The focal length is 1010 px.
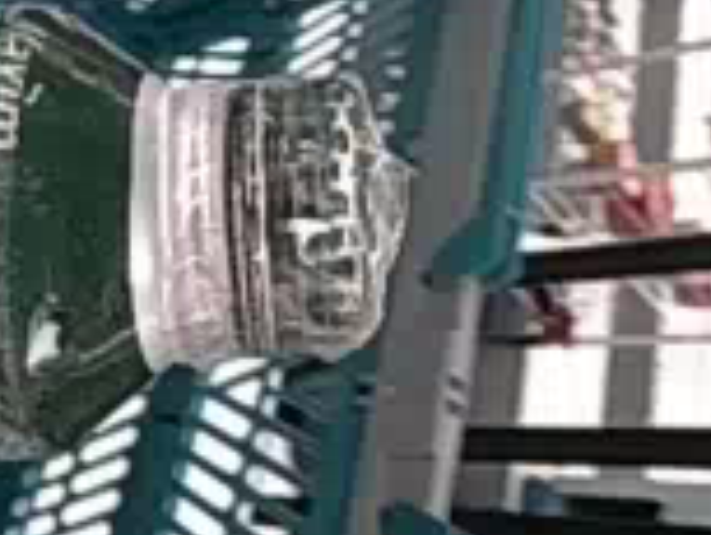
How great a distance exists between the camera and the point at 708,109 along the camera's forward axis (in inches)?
139.12

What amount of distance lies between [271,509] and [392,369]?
6.6 centimetres

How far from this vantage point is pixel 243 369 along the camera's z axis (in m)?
0.39

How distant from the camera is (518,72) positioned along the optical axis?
38.2cm

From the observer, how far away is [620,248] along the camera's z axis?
170.4cm

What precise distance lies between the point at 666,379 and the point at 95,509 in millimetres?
2758

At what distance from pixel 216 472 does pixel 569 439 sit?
1357 mm

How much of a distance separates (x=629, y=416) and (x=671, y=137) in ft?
3.21

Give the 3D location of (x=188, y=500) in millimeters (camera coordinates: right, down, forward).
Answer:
(-65, 89, 383)

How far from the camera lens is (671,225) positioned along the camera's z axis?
1.99 meters

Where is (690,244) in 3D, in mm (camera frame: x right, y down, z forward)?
(508, -37, 1638)

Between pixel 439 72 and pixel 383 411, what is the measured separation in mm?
137

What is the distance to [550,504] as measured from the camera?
2184 mm

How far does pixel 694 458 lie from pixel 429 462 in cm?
131.3

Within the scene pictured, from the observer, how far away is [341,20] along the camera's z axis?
454 mm

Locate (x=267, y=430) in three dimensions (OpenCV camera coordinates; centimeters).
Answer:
(-3.4, 6.0, 37.5)

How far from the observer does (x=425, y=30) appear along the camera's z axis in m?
0.41

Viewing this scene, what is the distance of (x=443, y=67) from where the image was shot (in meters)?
0.40
